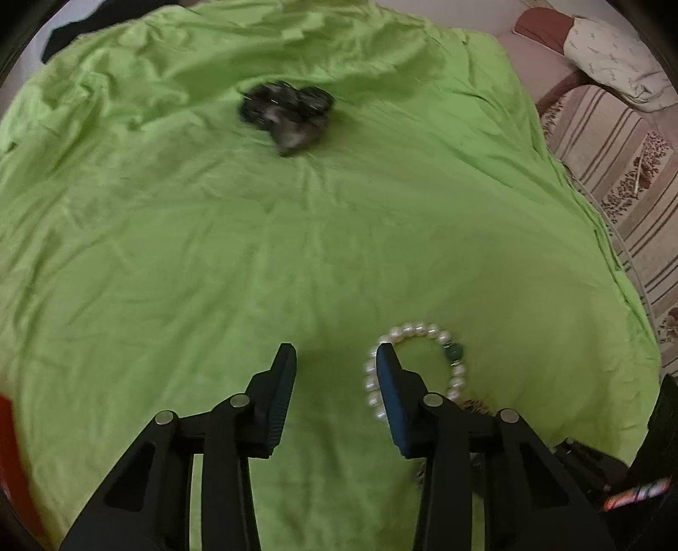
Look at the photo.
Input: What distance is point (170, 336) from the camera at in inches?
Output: ~4.8 inches.
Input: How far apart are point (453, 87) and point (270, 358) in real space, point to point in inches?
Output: ~17.0 inches.
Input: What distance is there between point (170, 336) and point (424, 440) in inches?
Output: ~5.2 inches.
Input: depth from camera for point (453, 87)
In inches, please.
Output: ~11.3 inches.
